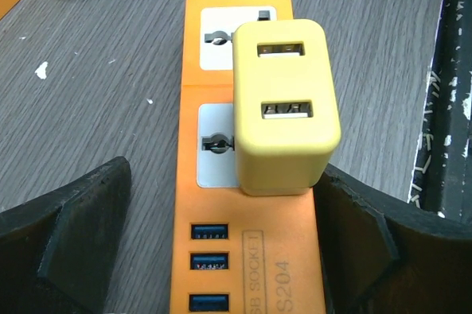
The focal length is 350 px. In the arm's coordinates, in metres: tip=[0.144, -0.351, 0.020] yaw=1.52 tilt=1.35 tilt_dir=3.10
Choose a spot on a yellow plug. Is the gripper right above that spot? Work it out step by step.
Yellow plug: at (286, 110)
Going straight down, the gripper lands at: (220, 166)
Gap right in the image ≈ 0.021 m
Gap up in the image ≈ -0.010 m (measured in the arm's xy plane; from this camera angle, the point appears above the landing spot)
Image right, in the arm's axes = (cos(yaw), sin(yaw)) = (cos(1.52), sin(1.52)) = (0.051, 0.999)
Image up, in the arm's axes = (-sin(yaw), cos(yaw)) = (-0.999, 0.051)
Move = gap right * image right + gap up * image up = 0.021 * (0.051, 0.999) + (-0.010) * (-0.999, 0.051) = (0.011, 0.020) m
New position = tip + move = (0.144, -0.351) + (0.011, 0.020) = (0.155, -0.331) m
Length of the move = sqrt(0.011^2 + 0.020^2) = 0.023 m
Lined up (within 0.02 m)? 0.023 >= 0.02, so no
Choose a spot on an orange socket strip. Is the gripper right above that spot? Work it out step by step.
Orange socket strip: at (267, 280)
Going straight down, the gripper lands at: (220, 166)
Gap right in the image ≈ 0.015 m
Gap up in the image ≈ -0.047 m
Image right, in the arm's axes = (cos(yaw), sin(yaw)) = (cos(1.52), sin(1.52)) = (0.051, 0.999)
Image up, in the arm's axes = (-sin(yaw), cos(yaw)) = (-0.999, 0.051)
Move = gap right * image right + gap up * image up = 0.015 * (0.051, 0.999) + (-0.047) * (-0.999, 0.051) = (0.048, 0.013) m
New position = tip + move = (0.144, -0.351) + (0.048, 0.013) = (0.192, -0.338) m
Length of the move = sqrt(0.048^2 + 0.013^2) = 0.050 m
Lined up (within 0.02 m)? 0.050 >= 0.02, so no
